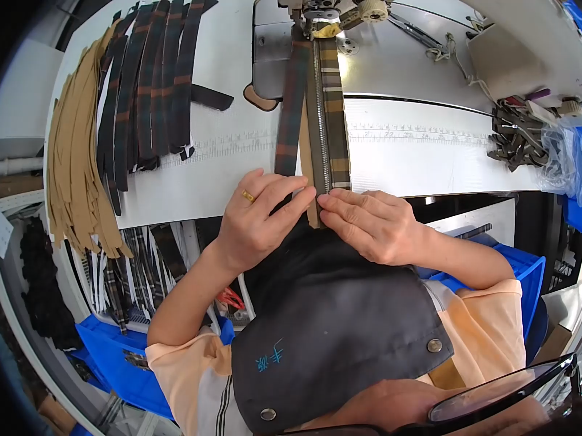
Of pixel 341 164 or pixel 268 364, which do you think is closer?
pixel 268 364

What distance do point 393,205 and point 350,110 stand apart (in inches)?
4.66

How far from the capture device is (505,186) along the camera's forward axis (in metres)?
0.234

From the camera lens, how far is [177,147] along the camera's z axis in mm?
228

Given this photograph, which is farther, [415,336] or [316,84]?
[316,84]

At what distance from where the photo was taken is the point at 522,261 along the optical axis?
0.357 metres

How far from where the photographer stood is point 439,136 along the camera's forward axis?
8.96 inches

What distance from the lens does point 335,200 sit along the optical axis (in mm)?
228

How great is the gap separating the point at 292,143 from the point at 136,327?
586mm

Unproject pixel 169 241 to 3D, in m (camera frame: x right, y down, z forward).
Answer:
(-0.233, 0.043, 0.384)

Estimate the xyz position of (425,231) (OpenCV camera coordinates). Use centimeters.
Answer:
(15.1, 1.5, 22.0)

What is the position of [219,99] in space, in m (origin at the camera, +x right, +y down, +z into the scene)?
(-0.085, -0.136, 0.223)

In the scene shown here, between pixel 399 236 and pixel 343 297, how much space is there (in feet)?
0.296

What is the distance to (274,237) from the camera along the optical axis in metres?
0.209

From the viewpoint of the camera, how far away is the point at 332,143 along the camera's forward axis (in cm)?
23.1

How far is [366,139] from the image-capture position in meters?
0.233

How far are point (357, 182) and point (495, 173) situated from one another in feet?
0.781

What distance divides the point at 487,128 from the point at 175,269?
1.945ft

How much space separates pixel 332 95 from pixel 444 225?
50.0 cm

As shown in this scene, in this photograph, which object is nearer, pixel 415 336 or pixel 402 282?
pixel 415 336

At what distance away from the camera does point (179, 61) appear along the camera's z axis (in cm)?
20.5
